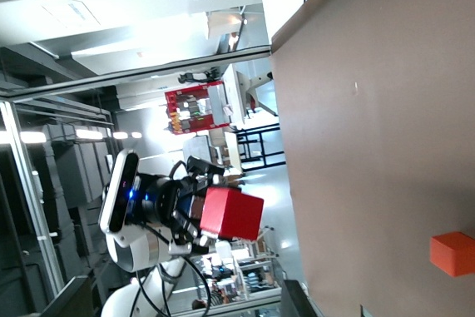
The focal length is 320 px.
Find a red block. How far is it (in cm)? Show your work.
Position in the image: (452, 249)
Opposite edges: (452, 232), (452, 275)
Size in pixels = 275 − 232 = 43 px
Actual size ≈ 7.4 cm
Depth = focal length × actual size / size in pixels = 320 × 7.4 / 43 = 55.1 cm
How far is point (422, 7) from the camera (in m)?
0.532
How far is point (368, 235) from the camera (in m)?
0.864
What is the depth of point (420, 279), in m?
0.677
